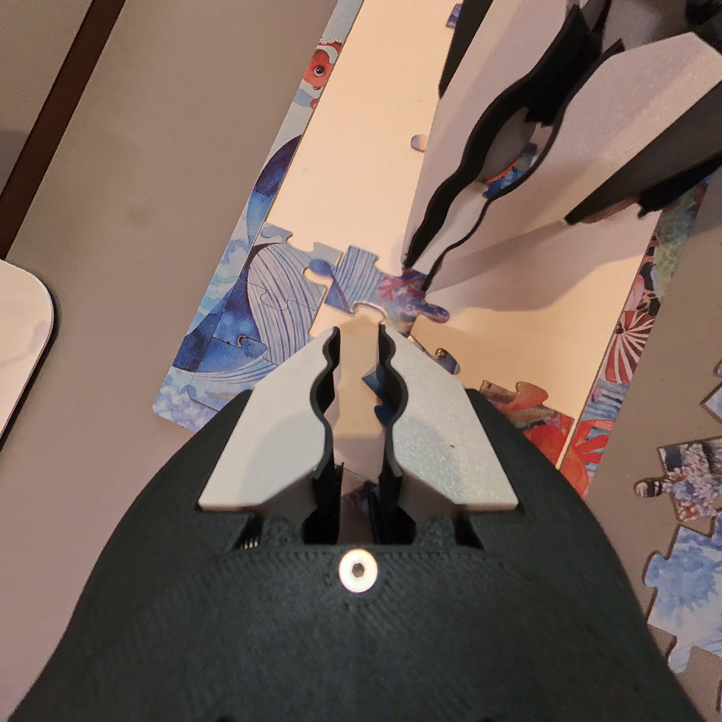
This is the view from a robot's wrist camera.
estimated depth of the spot at (279, 277) (centimetres) = 16.2
distance from camera to the spot at (579, 617) (centimetres) = 4.7
depth at the spot at (590, 363) (centimetres) = 14.9
Euclidean the spot at (222, 82)–the spot at (688, 721) (centimetres) = 27.2
the spot at (313, 104) z distance from camera (centimetres) = 16.8
